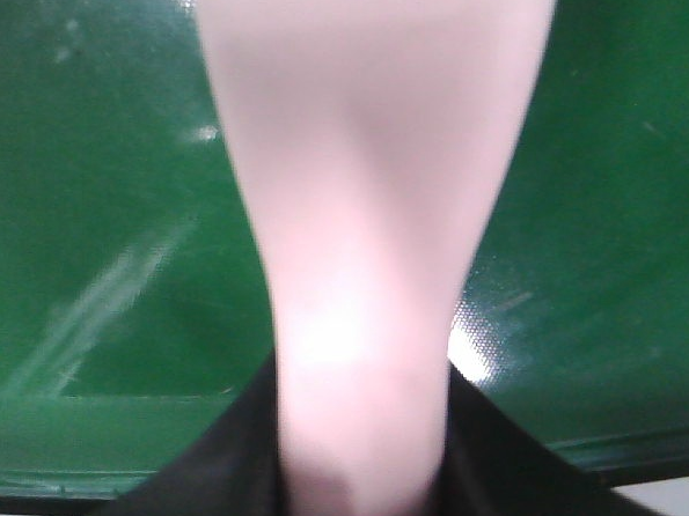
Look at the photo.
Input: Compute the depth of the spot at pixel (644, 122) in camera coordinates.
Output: I'd estimate 0.134 m.
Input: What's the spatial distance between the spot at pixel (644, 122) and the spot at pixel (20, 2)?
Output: I'd say 0.143 m.
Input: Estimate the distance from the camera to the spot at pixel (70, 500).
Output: Roughly 0.194 m.
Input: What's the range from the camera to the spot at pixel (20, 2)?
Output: About 0.124 m.
